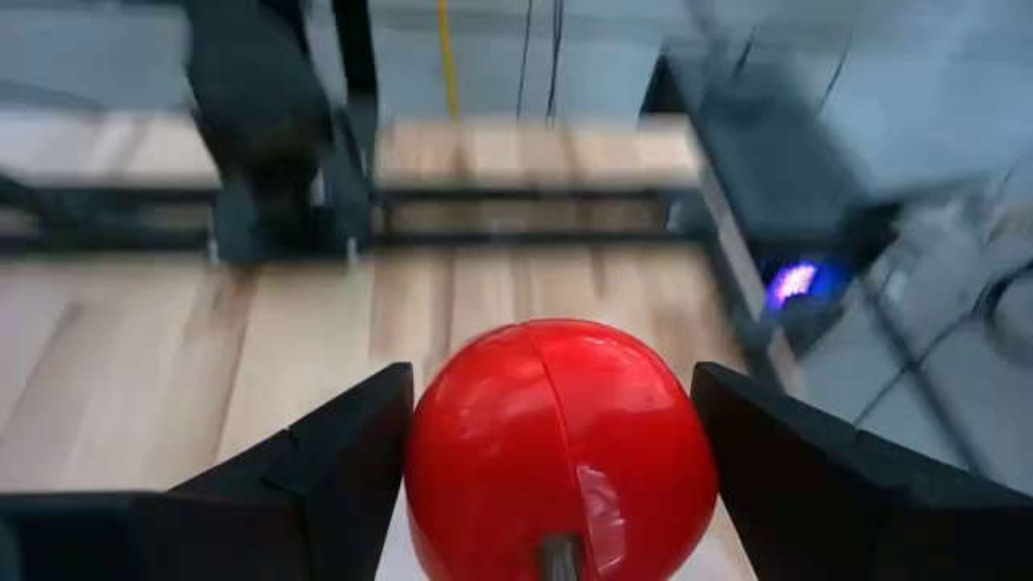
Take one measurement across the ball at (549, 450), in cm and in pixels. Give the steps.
Physical span ≈ 5.2 cm
Edge pixels: (407, 450), (710, 450)
Span in pixels = 710 − 407 = 303 px
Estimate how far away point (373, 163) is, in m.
0.490
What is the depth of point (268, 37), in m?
0.326
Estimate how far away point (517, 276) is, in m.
0.446
